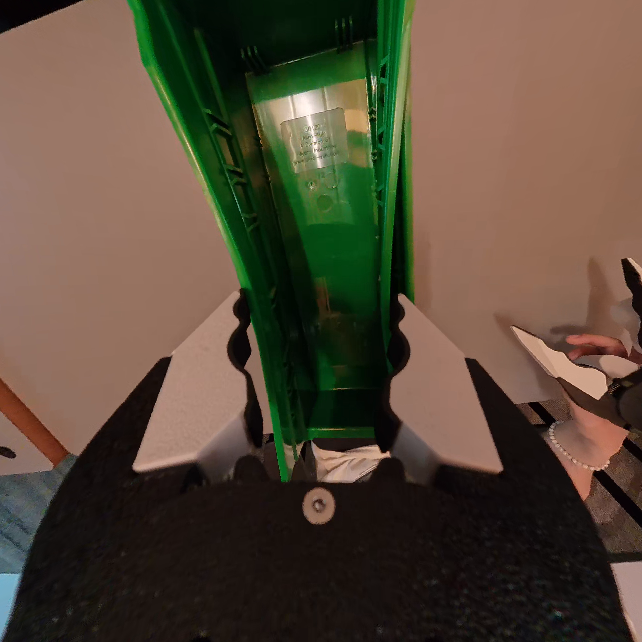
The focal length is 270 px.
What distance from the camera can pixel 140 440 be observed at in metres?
0.07

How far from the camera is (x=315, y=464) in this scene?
2.190ft

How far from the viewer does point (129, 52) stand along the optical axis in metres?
0.27

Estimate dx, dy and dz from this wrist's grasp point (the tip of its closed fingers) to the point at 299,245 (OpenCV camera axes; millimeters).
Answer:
(-16, -40, 42)

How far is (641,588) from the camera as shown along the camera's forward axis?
176.3cm

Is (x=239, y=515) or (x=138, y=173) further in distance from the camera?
(x=138, y=173)

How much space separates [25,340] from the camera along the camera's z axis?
1.415 feet

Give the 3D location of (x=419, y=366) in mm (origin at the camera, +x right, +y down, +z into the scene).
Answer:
(32, 15, 87)

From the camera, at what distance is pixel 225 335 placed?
10.0 centimetres

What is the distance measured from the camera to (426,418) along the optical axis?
0.07 m

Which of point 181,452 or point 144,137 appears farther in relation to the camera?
point 144,137

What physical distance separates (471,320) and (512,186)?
0.17 m

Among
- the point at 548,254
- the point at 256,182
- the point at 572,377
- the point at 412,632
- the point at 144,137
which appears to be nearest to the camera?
the point at 412,632

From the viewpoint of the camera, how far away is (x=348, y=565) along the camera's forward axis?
4.3 centimetres

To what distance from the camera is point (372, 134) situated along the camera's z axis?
0.16 metres

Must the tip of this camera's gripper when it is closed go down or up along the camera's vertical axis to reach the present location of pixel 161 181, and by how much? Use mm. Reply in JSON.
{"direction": "up", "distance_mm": 151}

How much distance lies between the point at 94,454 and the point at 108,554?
0.94 inches

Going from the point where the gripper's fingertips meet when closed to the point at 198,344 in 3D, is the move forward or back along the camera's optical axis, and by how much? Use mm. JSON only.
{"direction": "back", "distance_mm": 57}

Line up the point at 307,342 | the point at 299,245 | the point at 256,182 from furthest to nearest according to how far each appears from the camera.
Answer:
the point at 307,342
the point at 299,245
the point at 256,182

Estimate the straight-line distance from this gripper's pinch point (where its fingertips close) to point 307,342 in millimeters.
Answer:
81

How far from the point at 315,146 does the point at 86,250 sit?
1.198ft

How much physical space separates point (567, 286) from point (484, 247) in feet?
0.42

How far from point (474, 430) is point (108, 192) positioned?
1.426ft

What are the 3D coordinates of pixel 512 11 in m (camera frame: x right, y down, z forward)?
(0.172, -0.277, 0.241)

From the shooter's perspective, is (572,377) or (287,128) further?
(572,377)

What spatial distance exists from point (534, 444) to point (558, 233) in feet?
1.22

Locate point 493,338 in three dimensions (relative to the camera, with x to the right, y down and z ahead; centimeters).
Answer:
(24.8, 2.5, 38.7)
